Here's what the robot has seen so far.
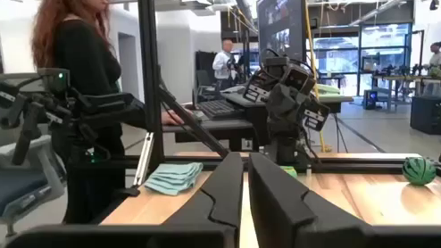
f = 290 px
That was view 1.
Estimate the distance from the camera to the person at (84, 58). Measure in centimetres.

92.3

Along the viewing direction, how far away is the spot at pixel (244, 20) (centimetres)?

507.7

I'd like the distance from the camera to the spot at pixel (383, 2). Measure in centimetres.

530.7

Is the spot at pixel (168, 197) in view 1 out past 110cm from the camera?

no

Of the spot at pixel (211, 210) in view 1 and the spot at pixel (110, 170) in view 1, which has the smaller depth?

spot at pixel (211, 210) in view 1

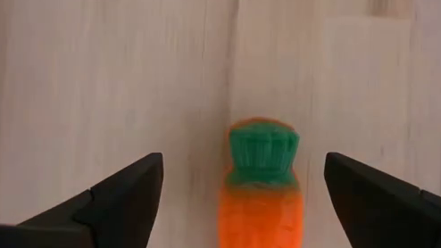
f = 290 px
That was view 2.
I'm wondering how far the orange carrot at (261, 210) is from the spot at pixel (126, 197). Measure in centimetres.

6.6

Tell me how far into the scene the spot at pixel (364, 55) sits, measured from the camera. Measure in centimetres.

15.3

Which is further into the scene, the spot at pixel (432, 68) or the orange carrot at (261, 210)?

spot at pixel (432, 68)

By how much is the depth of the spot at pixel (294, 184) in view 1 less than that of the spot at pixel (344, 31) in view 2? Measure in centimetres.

7.4

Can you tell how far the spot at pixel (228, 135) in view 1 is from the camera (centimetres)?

113.3

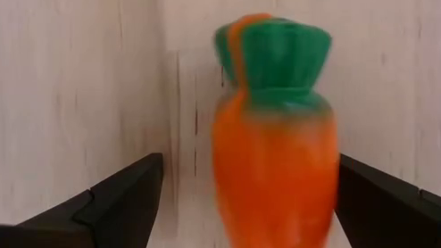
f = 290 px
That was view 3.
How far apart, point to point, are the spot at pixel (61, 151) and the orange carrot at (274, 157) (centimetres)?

8.0

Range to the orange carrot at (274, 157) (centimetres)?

7.6

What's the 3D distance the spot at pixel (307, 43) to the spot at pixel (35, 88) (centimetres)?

9.6

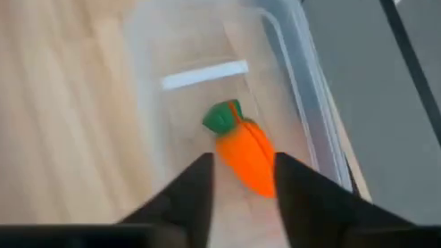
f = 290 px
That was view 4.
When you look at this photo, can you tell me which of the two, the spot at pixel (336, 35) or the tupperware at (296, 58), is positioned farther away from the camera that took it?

spot at pixel (336, 35)

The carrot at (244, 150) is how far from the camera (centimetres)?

23.6

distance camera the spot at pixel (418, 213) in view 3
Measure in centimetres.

6.6

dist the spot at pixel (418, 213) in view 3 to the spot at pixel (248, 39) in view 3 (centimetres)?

6.0

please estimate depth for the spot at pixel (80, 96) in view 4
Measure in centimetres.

25.4

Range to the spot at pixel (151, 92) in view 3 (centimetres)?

10.5

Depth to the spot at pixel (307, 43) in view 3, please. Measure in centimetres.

8.4

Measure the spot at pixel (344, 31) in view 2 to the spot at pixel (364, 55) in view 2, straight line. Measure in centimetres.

1.7

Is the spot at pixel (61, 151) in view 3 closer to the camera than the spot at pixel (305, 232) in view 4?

no

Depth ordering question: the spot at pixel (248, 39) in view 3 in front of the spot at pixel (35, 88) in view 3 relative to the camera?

yes

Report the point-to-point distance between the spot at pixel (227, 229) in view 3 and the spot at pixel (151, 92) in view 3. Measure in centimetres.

5.4

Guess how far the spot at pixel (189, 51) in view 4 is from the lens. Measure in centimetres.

27.7

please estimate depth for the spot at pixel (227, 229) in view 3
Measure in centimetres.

8.7

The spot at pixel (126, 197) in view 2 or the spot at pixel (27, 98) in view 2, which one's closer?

spot at pixel (126, 197) in view 2

